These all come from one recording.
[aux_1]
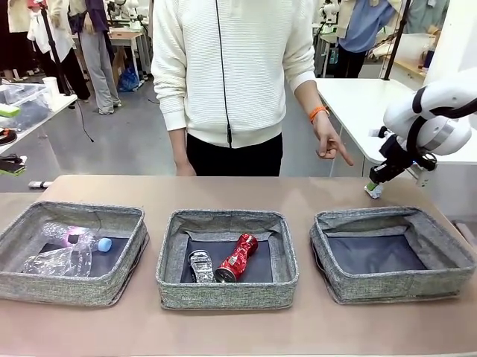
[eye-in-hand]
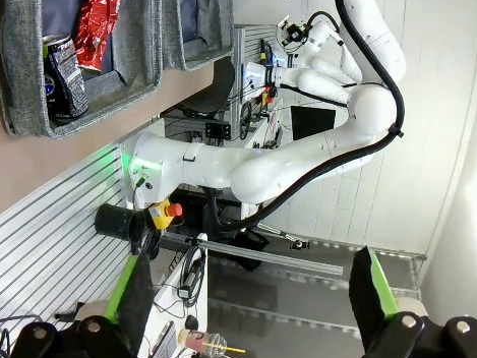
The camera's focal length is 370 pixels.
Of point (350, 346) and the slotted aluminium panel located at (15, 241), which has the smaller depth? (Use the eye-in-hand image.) Closer: the slotted aluminium panel located at (15, 241)
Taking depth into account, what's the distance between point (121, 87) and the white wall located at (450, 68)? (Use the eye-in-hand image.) Around 3.26 meters, point to point.
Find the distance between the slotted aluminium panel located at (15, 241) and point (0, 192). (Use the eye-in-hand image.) Roughly 0.25 meters in a straight line.
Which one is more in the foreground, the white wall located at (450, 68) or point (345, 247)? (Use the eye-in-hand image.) The nearer one is the white wall located at (450, 68).
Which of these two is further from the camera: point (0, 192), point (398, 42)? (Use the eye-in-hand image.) Probably point (398, 42).
